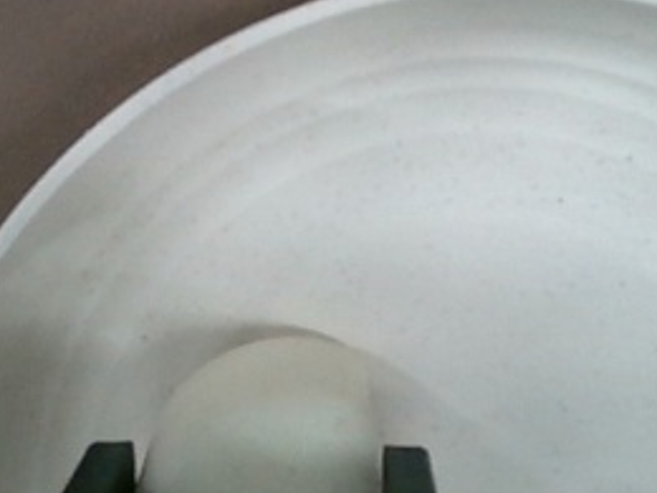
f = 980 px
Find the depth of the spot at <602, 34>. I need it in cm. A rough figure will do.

16 centimeters from the camera.

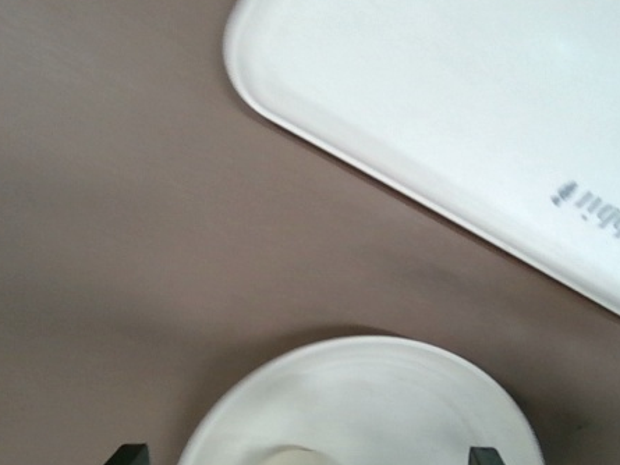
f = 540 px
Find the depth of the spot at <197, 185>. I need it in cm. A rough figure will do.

28 centimeters from the camera.

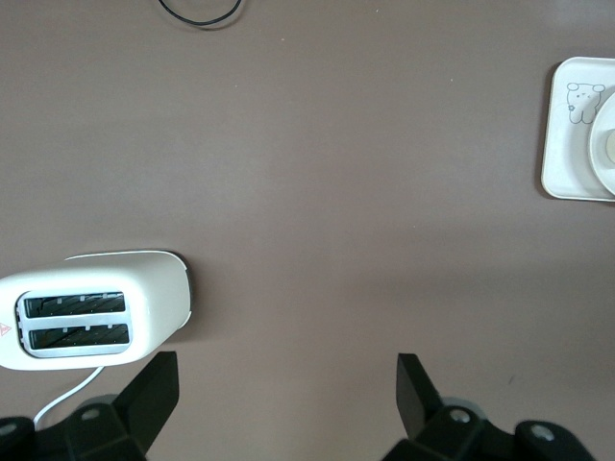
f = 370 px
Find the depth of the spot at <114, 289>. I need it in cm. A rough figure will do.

46 centimeters from the camera.

